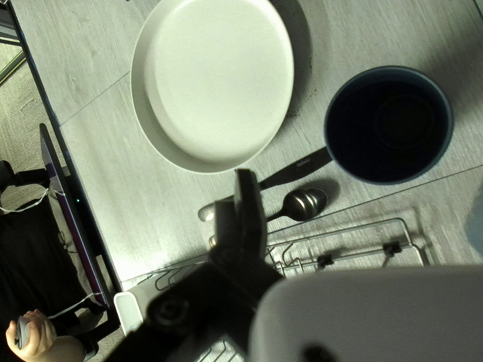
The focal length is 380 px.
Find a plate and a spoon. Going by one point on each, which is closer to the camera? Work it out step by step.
Plate: pixel (213, 66), depth ≈ 51.6 cm
Spoon: pixel (305, 200), depth ≈ 44.8 cm
Depths: 44.8 < 51.6
Answer: spoon
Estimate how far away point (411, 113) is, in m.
0.397
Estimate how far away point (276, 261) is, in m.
0.515
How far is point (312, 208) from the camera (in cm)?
44.7
